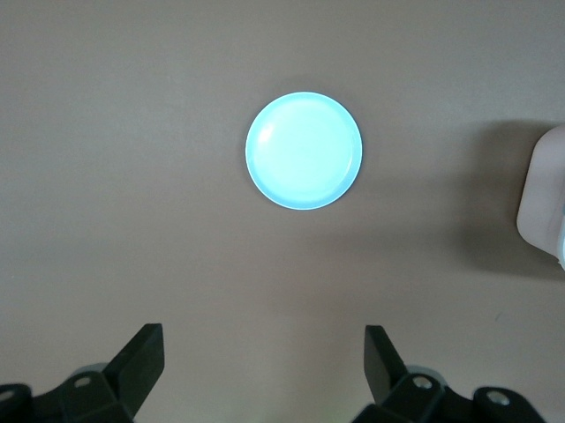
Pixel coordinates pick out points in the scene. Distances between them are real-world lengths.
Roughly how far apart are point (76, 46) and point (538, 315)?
90.7cm

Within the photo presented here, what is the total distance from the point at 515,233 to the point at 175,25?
65.6 cm

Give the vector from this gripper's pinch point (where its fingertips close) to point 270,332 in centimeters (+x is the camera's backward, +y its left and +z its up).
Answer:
(-46.3, 1.7, -15.3)

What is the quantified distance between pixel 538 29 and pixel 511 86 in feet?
0.28

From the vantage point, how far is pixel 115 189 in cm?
58.9

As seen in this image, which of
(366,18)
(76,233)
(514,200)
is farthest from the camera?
(76,233)

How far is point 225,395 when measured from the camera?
65.5 centimetres

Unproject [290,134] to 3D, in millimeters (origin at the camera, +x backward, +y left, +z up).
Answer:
(-556, -8, 132)

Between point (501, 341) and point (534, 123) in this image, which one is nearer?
point (534, 123)

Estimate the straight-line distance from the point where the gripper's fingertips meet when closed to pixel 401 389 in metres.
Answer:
0.08

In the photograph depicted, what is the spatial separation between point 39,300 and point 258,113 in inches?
21.00

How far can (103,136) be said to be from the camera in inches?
22.52

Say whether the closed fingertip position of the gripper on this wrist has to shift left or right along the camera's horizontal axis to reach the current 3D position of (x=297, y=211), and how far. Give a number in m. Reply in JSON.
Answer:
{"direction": "right", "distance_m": 0.032}

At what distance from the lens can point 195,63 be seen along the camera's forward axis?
0.55m

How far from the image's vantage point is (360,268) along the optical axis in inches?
23.53

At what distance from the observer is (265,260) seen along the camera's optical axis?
1.974 ft

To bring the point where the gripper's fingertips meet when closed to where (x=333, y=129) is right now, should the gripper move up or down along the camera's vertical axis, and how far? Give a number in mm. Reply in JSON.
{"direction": "up", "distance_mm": 200}

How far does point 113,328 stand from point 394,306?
20.46 inches

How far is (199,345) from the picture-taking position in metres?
0.64

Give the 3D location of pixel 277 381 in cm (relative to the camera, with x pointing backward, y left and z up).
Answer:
(-64.5, 1.5, -31.5)

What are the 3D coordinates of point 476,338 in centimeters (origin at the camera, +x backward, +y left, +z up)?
(-61.4, -34.5, -22.4)

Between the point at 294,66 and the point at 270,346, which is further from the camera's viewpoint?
the point at 270,346

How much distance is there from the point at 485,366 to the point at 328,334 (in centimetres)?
29.4

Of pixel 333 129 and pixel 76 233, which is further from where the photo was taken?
pixel 76 233

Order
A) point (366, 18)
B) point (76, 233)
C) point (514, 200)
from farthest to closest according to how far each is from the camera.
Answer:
point (76, 233) > point (514, 200) > point (366, 18)

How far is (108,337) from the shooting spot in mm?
641

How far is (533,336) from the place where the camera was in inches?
23.96
